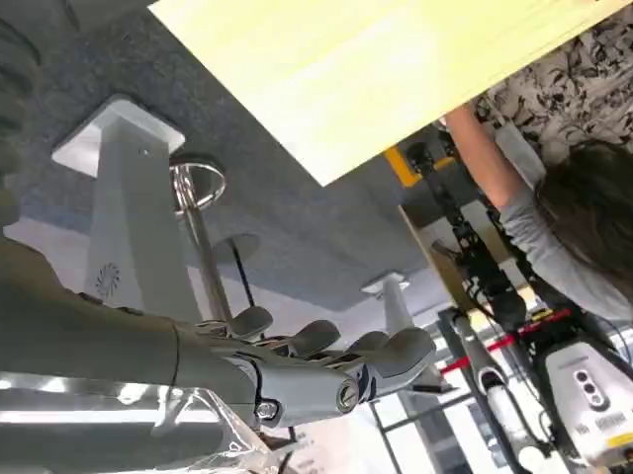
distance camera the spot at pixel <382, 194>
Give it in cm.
221.2 cm
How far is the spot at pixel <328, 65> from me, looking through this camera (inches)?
17.2 in
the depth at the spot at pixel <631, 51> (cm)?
66.8 cm
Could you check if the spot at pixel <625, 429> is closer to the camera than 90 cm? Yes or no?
no
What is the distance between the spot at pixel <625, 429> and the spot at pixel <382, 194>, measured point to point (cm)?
134.9 cm
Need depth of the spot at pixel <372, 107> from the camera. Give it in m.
0.514 m
